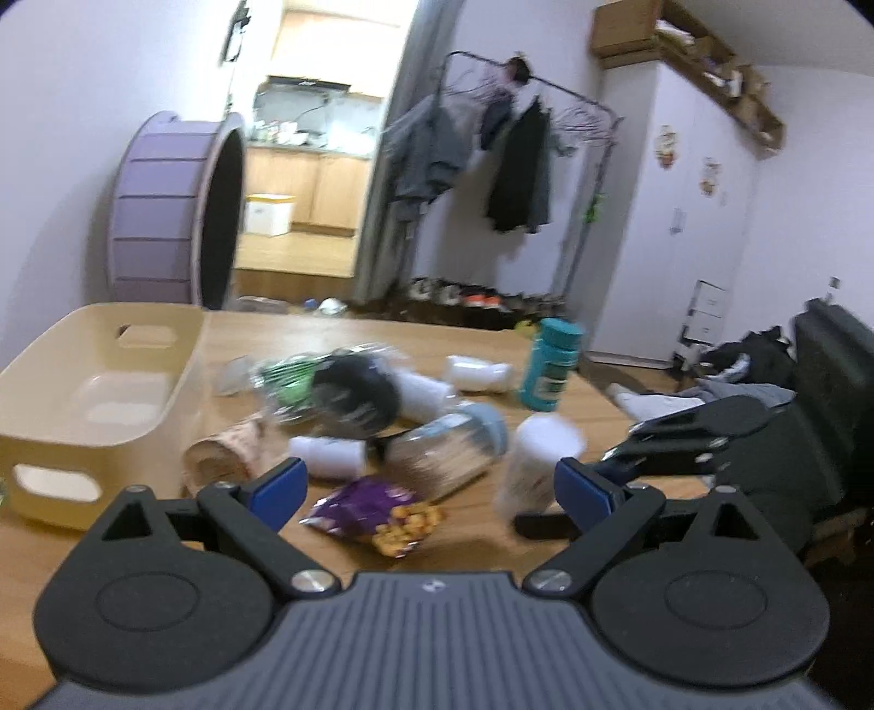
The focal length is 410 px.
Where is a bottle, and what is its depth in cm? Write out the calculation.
Location: (556, 346)
Opposite edges: (529, 359), (570, 371)
Apparent size = √((570 − 529)² + (371 − 359)²) = 43 px
True size ≈ 4.4 cm
Distance from the camera = focal length × true size ÷ apparent size = 410 × 4.4 ÷ 43 = 42.0 cm
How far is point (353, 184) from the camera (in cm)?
328.3
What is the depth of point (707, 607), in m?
0.042
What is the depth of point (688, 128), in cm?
171.6
